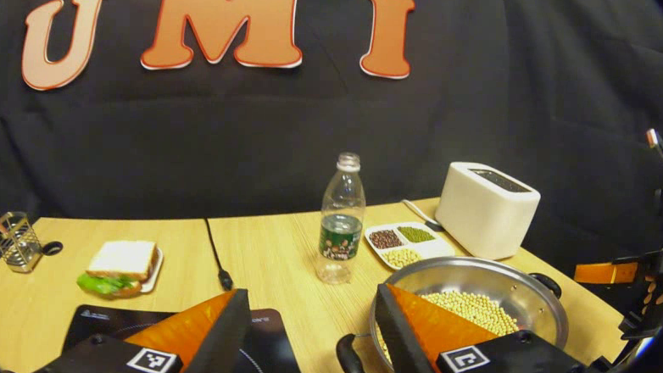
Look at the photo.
[INFO] the plastic bottle at column 345, row 197 real width: 6 cm
[INFO] the pot at column 485, row 271 observed depth: 33 cm
[INFO] camera range to the plastic bottle at column 345, row 197: 35 cm
